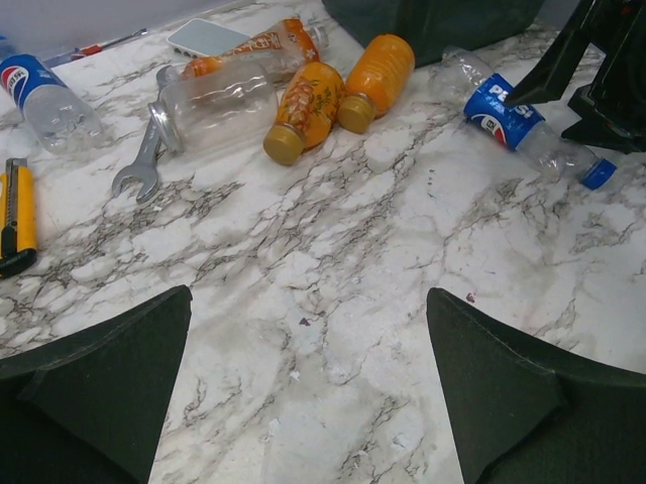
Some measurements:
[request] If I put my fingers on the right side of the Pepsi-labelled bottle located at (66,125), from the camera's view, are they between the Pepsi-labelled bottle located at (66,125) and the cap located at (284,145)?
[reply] yes
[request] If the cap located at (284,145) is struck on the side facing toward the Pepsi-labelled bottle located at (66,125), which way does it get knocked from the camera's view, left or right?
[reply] right
